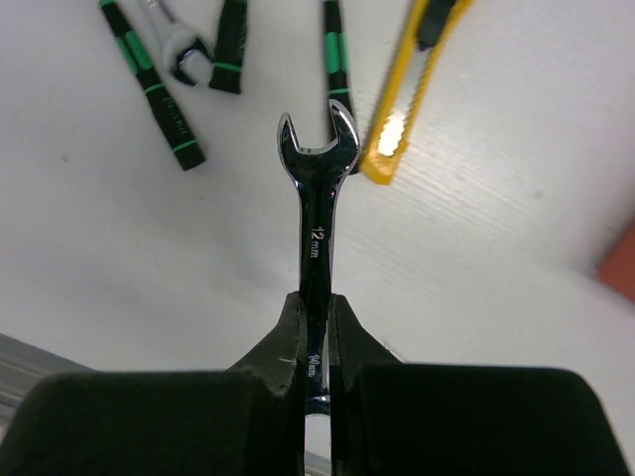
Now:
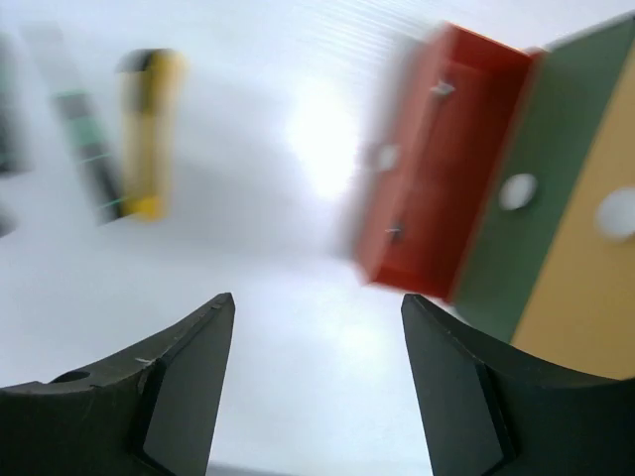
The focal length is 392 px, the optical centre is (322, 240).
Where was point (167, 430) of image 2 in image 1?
on the gripper
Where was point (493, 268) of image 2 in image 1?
out of view
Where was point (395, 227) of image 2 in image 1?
out of view
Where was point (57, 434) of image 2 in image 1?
on the gripper
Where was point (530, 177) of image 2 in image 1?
out of view
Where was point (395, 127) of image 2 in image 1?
out of view
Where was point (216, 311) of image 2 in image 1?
on the gripper
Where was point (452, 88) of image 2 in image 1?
out of view
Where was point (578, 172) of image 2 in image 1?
out of view
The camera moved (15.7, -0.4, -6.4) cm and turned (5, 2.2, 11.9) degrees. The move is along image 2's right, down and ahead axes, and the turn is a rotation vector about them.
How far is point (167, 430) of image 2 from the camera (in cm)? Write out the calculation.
Match in image 1: it moves with the camera, so can't triangulate
Estimated depth ≈ 8.5 cm
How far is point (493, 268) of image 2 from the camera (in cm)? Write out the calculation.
Match in image 1: out of view, so can't triangulate
Estimated depth ≈ 24.0 cm
